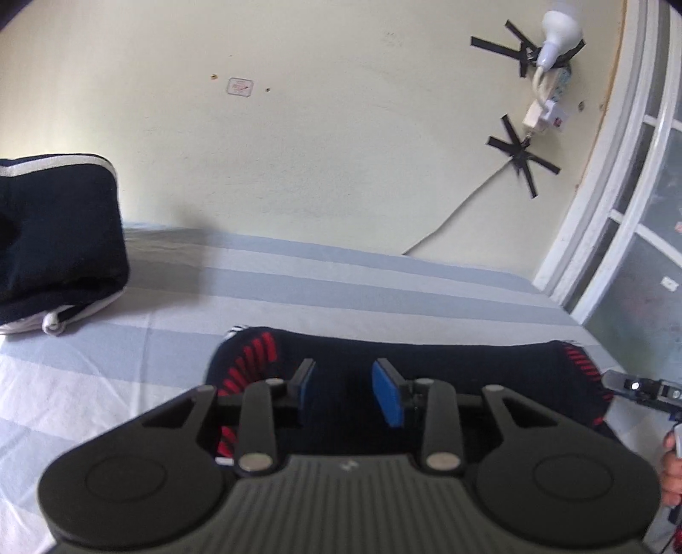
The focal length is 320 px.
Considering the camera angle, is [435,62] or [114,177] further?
[435,62]

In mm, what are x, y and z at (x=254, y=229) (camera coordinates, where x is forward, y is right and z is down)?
(457, -139, -97)

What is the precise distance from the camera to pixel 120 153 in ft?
1.073

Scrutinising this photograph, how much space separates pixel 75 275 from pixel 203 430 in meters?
0.214

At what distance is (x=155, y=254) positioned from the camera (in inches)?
13.14

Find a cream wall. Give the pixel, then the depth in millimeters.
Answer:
(298, 127), 387 millimeters

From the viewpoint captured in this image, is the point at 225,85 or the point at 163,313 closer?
the point at 163,313

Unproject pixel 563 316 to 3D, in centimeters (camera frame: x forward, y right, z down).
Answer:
(53.0, 43.1, 4.3)

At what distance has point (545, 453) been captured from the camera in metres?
0.055

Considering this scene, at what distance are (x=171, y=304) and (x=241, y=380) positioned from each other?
14.5 cm

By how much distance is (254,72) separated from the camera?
0.325 meters

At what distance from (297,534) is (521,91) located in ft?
2.082

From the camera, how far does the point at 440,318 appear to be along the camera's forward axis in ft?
1.283

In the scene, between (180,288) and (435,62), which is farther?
(435,62)

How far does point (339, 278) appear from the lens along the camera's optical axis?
0.405m

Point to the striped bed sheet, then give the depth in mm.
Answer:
(298, 293), 349 mm

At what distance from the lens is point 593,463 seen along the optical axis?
4.7 cm

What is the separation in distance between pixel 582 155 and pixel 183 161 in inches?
31.32

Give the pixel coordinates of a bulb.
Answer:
[559,30]

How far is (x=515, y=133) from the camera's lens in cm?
46.4
